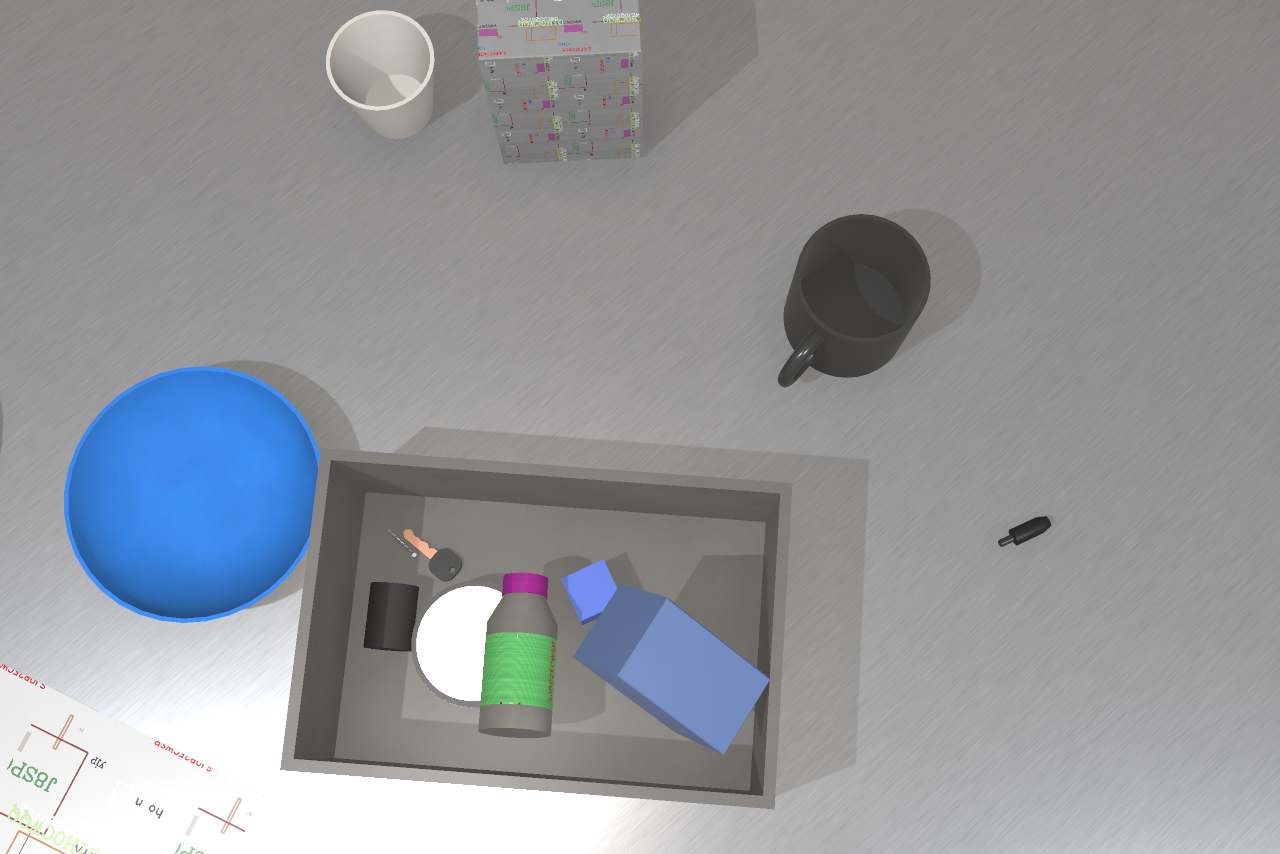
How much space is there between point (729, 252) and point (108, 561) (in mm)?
492

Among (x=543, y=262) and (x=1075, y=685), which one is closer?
(x=1075, y=685)

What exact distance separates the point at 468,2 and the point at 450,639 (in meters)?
0.493

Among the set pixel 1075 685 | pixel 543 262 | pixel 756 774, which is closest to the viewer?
pixel 756 774

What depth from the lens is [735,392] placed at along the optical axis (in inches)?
41.49

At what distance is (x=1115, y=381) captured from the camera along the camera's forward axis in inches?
41.49

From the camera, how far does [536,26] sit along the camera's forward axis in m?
0.932

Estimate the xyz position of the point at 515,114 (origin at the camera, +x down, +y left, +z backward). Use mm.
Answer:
(-217, 86, -1009)

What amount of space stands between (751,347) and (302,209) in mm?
351

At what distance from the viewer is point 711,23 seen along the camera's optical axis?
1118 millimetres

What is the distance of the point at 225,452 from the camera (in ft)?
3.419

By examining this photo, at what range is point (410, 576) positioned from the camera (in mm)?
1023

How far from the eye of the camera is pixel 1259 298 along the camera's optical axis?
42.01 inches

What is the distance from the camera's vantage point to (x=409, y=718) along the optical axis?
1.002 metres

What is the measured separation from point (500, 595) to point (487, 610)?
13 millimetres

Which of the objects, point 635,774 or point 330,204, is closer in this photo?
point 635,774

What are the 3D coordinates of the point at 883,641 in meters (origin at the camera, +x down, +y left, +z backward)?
(0.150, -0.170, -1.014)
